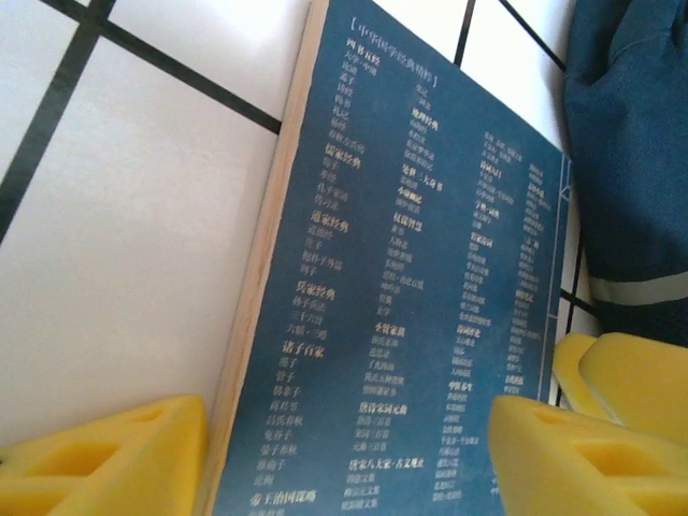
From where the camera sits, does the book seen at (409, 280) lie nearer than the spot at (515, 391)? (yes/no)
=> Yes
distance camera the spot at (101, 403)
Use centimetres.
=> Approximately 8.6 centimetres.
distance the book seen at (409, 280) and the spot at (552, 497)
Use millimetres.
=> Close to 63 millimetres.
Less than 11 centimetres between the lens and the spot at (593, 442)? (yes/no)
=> Yes
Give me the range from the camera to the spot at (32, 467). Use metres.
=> I'd estimate 0.064 metres.
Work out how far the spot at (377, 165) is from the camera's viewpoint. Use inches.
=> Its depth is about 4.5 inches.
